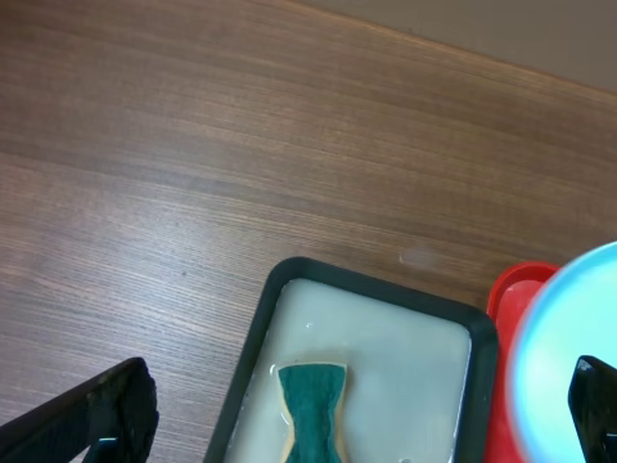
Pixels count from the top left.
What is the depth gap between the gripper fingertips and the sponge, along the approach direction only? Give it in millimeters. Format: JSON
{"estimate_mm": 156}
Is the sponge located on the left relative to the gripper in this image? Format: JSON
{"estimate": true}
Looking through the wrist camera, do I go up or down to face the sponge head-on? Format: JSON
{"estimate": "down"}
